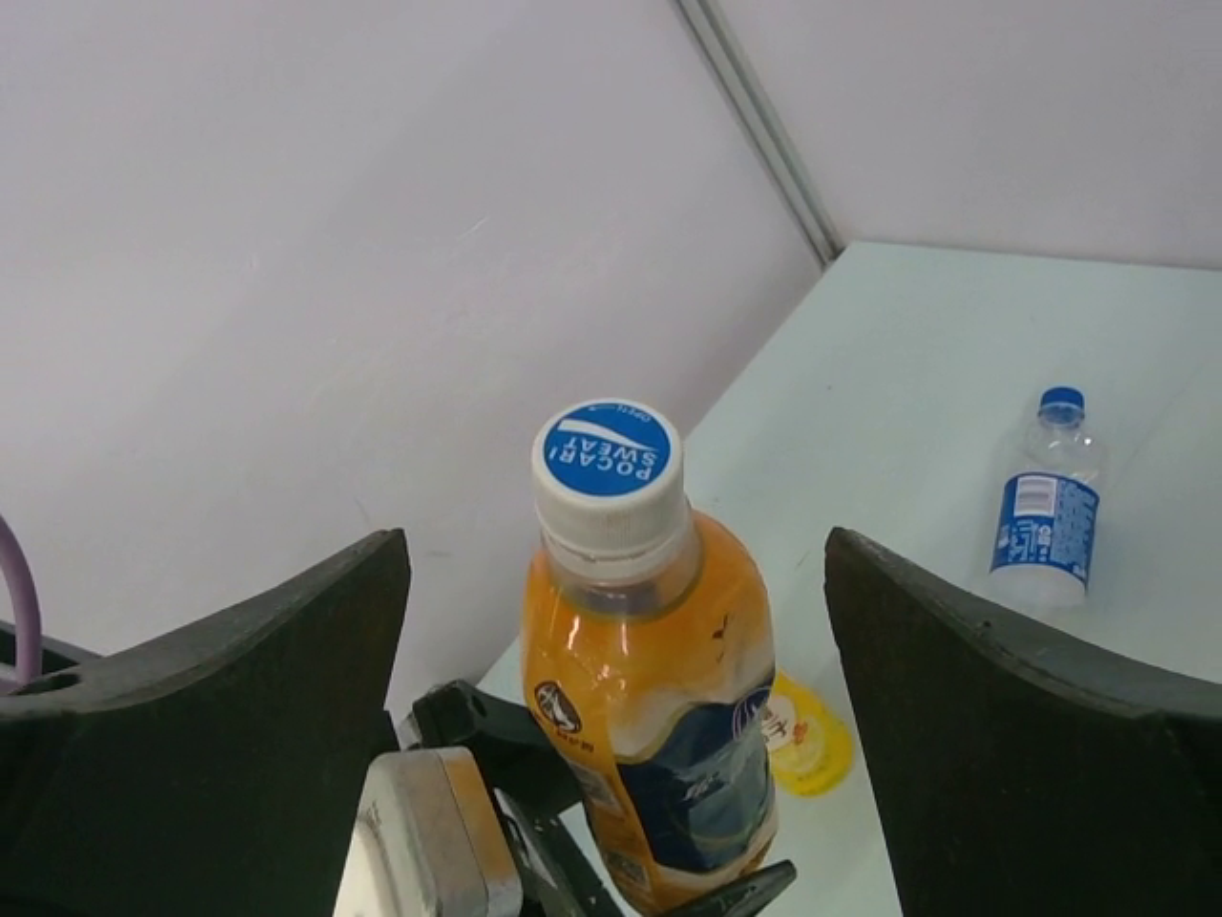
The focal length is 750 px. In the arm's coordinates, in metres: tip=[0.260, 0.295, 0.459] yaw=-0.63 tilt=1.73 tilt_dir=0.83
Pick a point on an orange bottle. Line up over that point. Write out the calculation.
Orange bottle: at (646, 625)
Spot straight below the gripper: (613, 547)
Offset right in the picture ≈ -0.003 m
Offset up in the picture ≈ -0.006 m
Picture right, in the arm's axes = (cos(yaw), sin(yaw)) = (cos(-0.63), sin(-0.63)) = (0.808, -0.589)
Picture up, in the arm's axes = (-sin(yaw), cos(yaw)) = (0.589, 0.808)
Move = offset right × picture right + offset up × picture up = -0.003 × (0.808, -0.589) + (-0.006) × (0.589, 0.808) = (-0.006, -0.003) m
Goal = tip + move = (0.260, 0.295) + (-0.006, -0.003) = (0.254, 0.292) m
Distance to move = √((-0.006)² + (-0.003)²) = 0.007 m
Lined up before the move (within 0.02 m)? 0.007 < 0.02, so yes
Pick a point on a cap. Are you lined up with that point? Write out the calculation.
Cap: at (613, 511)
Spot straight below the gripper: (613, 547)
Offset right in the picture ≈ 0.011 m
Offset up in the picture ≈ -0.008 m (as if seen from straight overhead; perspective puts the point's pixel above the landing spot)
Picture right, in the arm's axes = (cos(yaw), sin(yaw)) = (cos(-0.63), sin(-0.63)) = (0.808, -0.589)
Picture up, in the arm's axes = (-sin(yaw), cos(yaw)) = (0.589, 0.808)
Move = offset right × picture right + offset up × picture up = 0.011 × (0.808, -0.589) + (-0.008) × (0.589, 0.808) = (0.004, -0.013) m
Goal = tip + move = (0.260, 0.295) + (0.004, -0.013) = (0.264, 0.282) m
Distance to move = √(0.004² + (-0.013)²) = 0.014 m
Lined up (within 0.02 m)? 0.014 < 0.02, so yes
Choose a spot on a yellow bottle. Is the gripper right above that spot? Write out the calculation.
Yellow bottle: at (808, 740)
Spot straight below the gripper: (613, 547)
Offset right in the picture ≈ -0.094 m (as if seen from straight overhead; perspective puts the point's pixel right of the landing spot)
Offset up in the picture ≈ 0.161 m (as if seen from straight overhead; perspective puts the point's pixel below the landing spot)
Picture right, in the arm's axes = (cos(yaw), sin(yaw)) = (cos(-0.63), sin(-0.63)) = (0.808, -0.589)
Picture up, in the arm's axes = (-sin(yaw), cos(yaw)) = (0.589, 0.808)
Move = offset right × picture right + offset up × picture up = -0.094 × (0.808, -0.589) + 0.161 × (0.589, 0.808) = (0.019, 0.185) m
Goal = tip + move = (0.260, 0.295) + (0.019, 0.185) = (0.279, 0.480) m
Distance to move = √(0.019² + 0.185²) = 0.186 m
Lined up (within 0.02 m)? 0.186 ≥ 0.02, so no
